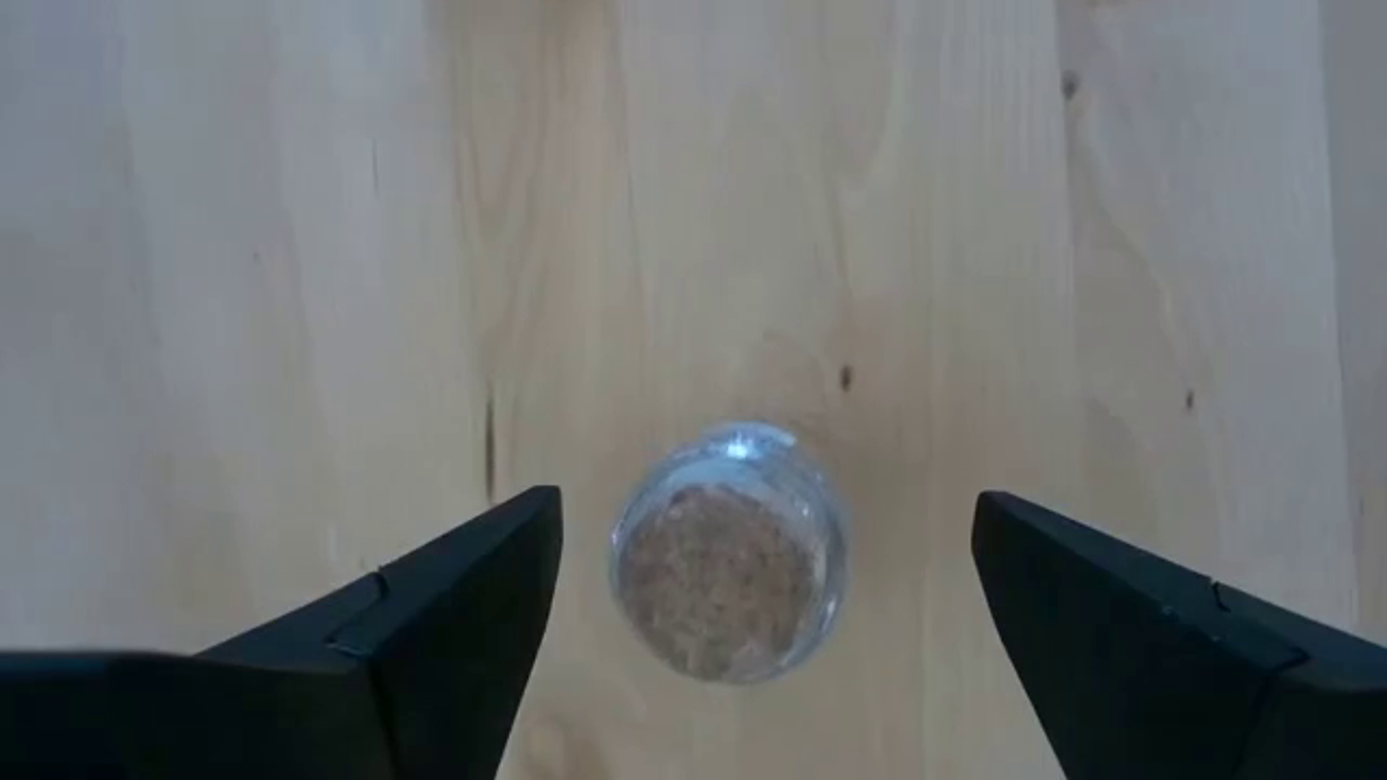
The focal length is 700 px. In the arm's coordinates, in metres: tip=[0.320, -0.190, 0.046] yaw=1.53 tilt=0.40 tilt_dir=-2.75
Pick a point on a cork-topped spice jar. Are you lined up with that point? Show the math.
Cork-topped spice jar: at (727, 551)
Where the gripper would land: (764, 519)
Gap right in the image ≈ -0.005 m
Gap up in the image ≈ -0.004 m
Image right, in the arm's axes = (cos(yaw), sin(yaw)) = (cos(1.53), sin(1.53)) = (0.041, 0.999)
Image up, in the arm's axes = (-sin(yaw), cos(yaw)) = (-0.999, 0.041)
Move = gap right × image right + gap up × image up = -0.005 × (0.041, 0.999) + (-0.004) × (-0.999, 0.041) = (0.004, -0.005) m
New position = tip + move = (0.320, -0.190) + (0.004, -0.005) = (0.324, -0.195) m
Length of the move = √(0.004² + (-0.005)²) = 0.006 m
Lined up (within 0.02 m)? 0.006 < 0.02, so yes
